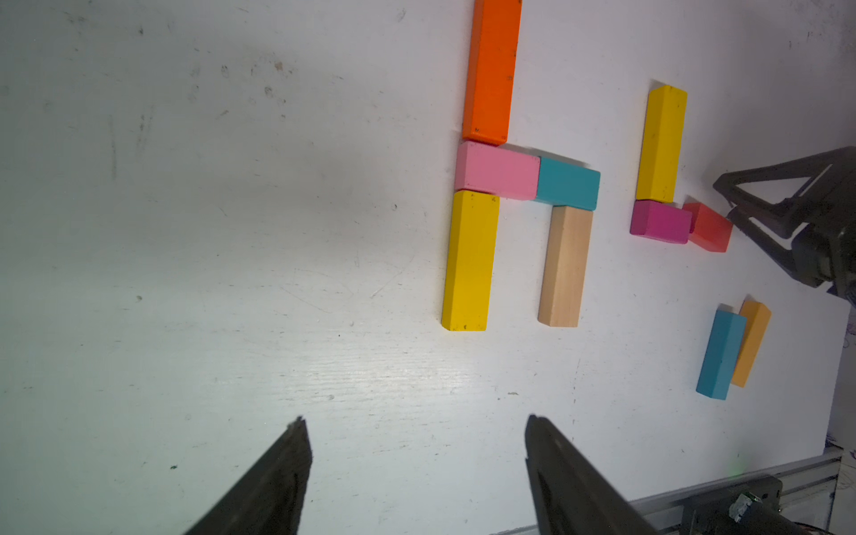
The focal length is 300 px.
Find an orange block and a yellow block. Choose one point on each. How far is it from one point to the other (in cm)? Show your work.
Orange block: at (491, 41), depth ≈ 19.2 cm
Yellow block: at (468, 268), depth ≈ 20.2 cm
Gap in the image plane ≈ 13.7 cm
Depth gap = 20.2 - 19.2 = 1.0 cm
Straight-line distance = sqrt(gap in the image plane^2 + depth gap^2) = sqrt(13.7^2 + 1.0^2) = 13.7 cm
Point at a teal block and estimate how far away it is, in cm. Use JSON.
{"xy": [569, 184], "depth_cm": 22.3}
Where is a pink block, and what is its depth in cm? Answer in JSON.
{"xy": [497, 171], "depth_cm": 20.1}
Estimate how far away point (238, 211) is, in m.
0.166
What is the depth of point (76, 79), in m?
0.139
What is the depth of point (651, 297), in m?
0.288
